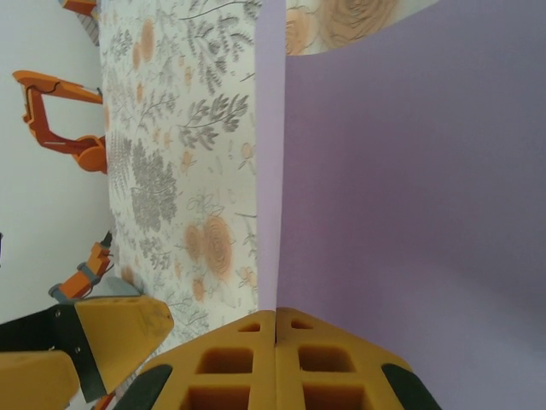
A string stretched from the spot at pixel <19, 207> to the spot at pixel <423, 369> would measure 61 cm.
Looking through the camera, the spot at pixel <19, 207> is about 52 cm away.
When the spot at pixel <287, 18> and the spot at pixel <426, 235> are compared by camera distance, the farther is the spot at pixel <287, 18>.
